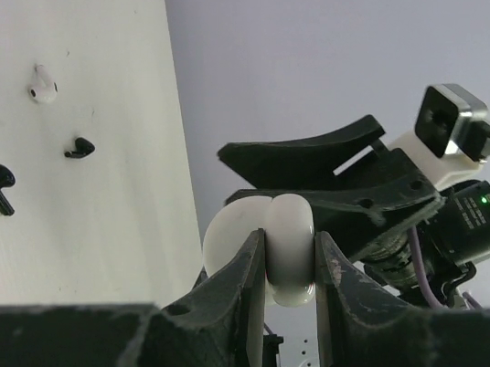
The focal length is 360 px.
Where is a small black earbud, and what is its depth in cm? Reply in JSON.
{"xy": [84, 148], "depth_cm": 31.4}
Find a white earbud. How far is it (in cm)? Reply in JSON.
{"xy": [44, 91], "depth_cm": 26.4}
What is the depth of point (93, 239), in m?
0.328
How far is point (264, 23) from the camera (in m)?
0.745
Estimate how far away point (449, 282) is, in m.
0.322
